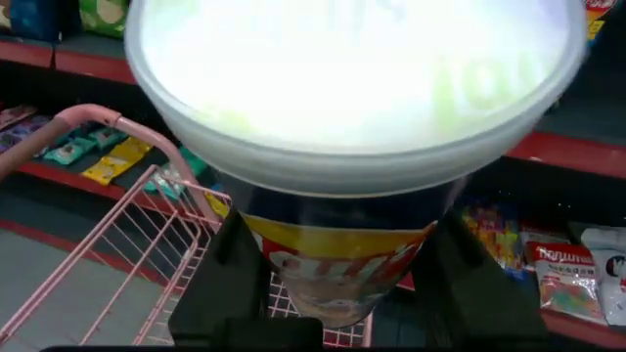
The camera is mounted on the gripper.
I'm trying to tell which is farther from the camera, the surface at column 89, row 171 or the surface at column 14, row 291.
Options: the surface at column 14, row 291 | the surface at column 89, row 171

the surface at column 14, row 291

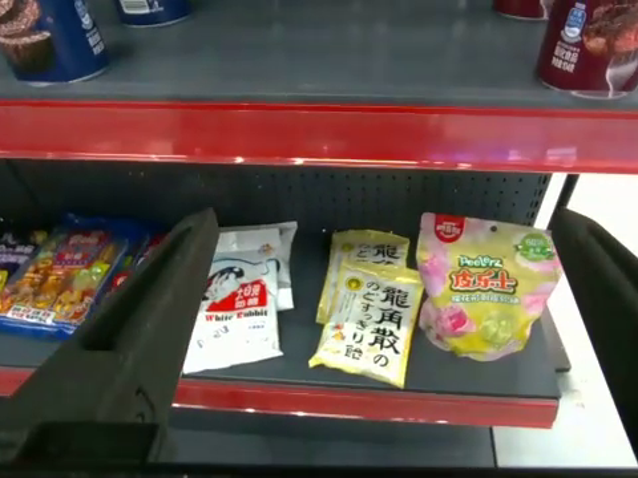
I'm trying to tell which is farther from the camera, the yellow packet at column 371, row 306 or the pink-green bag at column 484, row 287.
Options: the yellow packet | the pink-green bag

the yellow packet

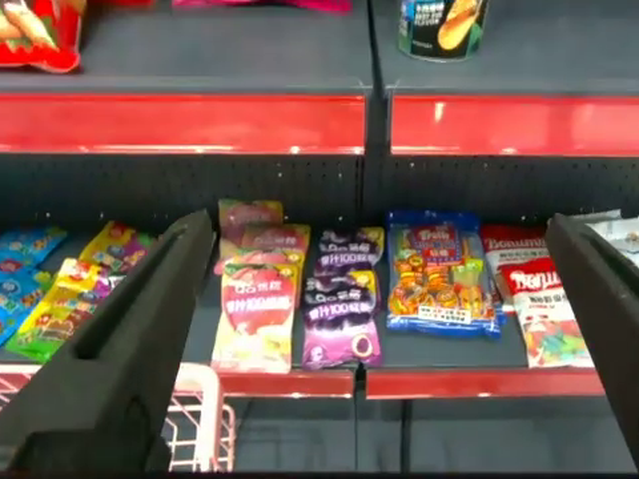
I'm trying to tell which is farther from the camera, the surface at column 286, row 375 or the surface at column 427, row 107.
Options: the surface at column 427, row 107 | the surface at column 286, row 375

the surface at column 286, row 375

